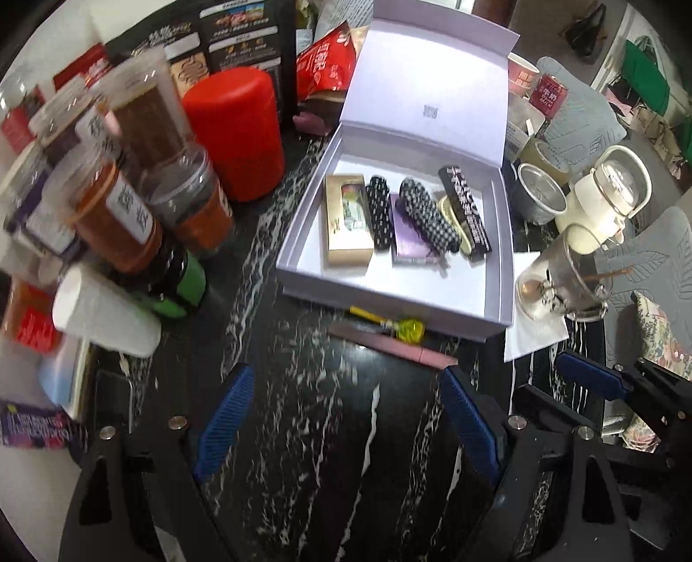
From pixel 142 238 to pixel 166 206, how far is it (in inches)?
1.52

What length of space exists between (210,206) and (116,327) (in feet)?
0.49

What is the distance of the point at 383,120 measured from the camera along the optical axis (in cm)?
30.2

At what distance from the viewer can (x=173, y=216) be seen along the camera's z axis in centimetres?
20.8

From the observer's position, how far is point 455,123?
29.2cm

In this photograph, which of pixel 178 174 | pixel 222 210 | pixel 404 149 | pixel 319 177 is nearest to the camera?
pixel 178 174

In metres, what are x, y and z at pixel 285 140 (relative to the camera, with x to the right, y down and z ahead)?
(-0.093, -0.221, 0.375)

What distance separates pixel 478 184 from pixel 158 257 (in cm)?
39.8

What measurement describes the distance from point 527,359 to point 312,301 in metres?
0.26

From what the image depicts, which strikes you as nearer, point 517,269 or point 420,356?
point 420,356

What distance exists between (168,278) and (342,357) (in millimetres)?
179

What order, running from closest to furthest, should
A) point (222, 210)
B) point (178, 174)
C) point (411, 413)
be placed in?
point (178, 174) → point (411, 413) → point (222, 210)

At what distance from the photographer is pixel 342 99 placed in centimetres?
31.6

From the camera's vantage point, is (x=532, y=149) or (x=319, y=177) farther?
(x=532, y=149)

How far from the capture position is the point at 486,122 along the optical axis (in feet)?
0.94

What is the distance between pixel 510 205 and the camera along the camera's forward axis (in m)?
0.35

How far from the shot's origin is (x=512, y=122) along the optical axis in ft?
1.14

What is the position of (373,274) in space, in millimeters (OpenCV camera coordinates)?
(29, -7, 283)

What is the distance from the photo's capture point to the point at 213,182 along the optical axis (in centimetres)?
22.9

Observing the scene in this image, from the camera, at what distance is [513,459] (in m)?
0.05

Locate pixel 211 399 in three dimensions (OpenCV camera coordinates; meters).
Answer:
(-0.047, 0.041, 0.079)

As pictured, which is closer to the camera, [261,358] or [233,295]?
[261,358]

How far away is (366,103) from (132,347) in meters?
0.40
